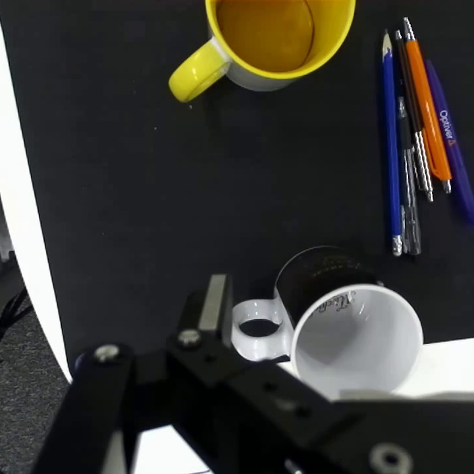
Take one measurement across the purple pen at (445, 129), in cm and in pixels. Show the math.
Real size: about 14.0 cm
Edge pixels: (425, 61), (473, 224)
Apparent size = sqrt((473 - 425)^2 + (224 - 61)^2) = 170 px
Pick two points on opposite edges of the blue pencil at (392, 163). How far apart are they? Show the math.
Real size: about 17.8 cm
Edge pixels: (386, 31), (397, 255)
Apparent size = sqrt((397 - 386)^2 + (255 - 31)^2) = 224 px
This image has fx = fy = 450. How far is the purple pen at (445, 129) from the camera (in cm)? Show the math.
Depth = focal length * real size / apparent size = 450 * 14.0 / 170 = 37.1 cm
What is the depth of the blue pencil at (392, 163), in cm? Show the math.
Depth = focal length * real size / apparent size = 450 * 17.8 / 224 = 35.8 cm
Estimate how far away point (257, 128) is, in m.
0.353
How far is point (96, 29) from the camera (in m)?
0.325
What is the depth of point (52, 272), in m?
0.361
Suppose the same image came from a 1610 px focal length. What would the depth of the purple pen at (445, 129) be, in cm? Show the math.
Depth = focal length * real size / apparent size = 1610 * 14.0 / 170 = 132.6 cm
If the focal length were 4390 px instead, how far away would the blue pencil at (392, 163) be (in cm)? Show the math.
Depth = focal length * real size / apparent size = 4390 * 17.8 / 224 = 348.8 cm
